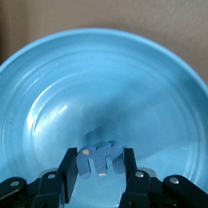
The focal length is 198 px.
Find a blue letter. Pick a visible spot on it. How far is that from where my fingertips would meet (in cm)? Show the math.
Where the fingertips would meet: pixel (99, 158), depth ≈ 16.4 cm
Blue letter: pixel (100, 157), depth ≈ 14.4 cm
Forward = object depth − fingertip depth = 14.4 − 16.4 = -2.0 cm
Right of the fingertips ≈ 0.2 cm
Down from the fingertips ≈ -0.8 cm
Distance = √(forward² + right² + down²) = √((-2.0)² + 0.2² + (-0.8)²) = 2.2 cm
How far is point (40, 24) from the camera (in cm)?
16.2
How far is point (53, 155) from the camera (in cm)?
17.8
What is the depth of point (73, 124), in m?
0.172
